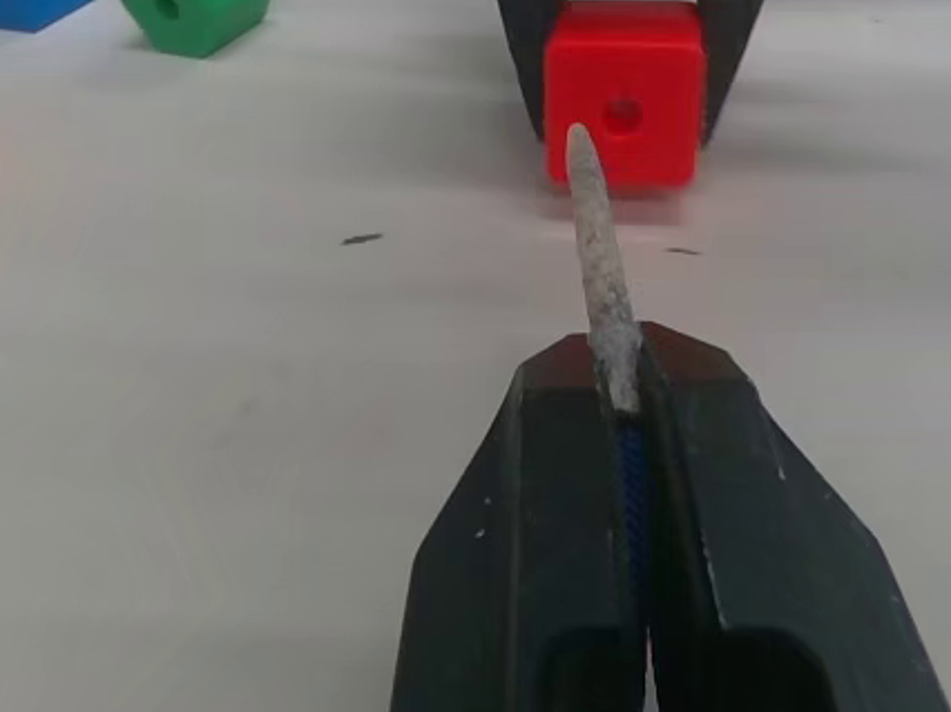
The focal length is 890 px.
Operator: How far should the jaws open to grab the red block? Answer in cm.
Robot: 3.0 cm
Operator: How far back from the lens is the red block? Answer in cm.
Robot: 16.2 cm
